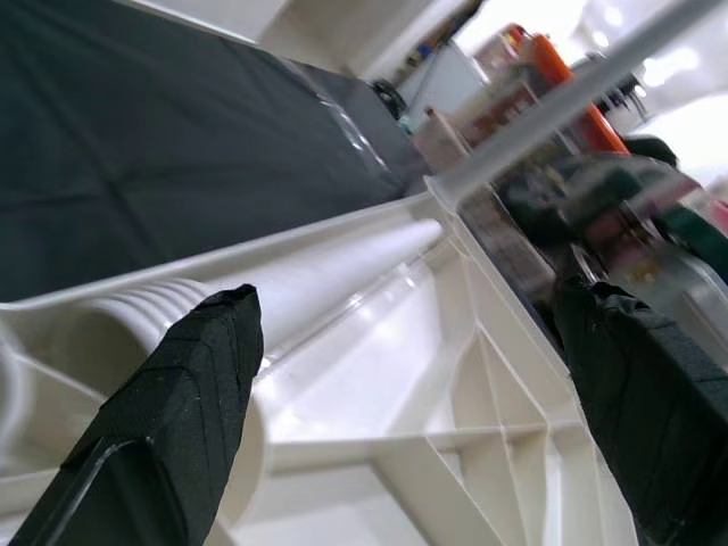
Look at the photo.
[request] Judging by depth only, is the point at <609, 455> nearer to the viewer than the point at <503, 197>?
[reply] yes
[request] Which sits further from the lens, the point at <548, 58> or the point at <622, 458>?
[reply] the point at <548, 58>
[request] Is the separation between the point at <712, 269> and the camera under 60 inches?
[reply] yes
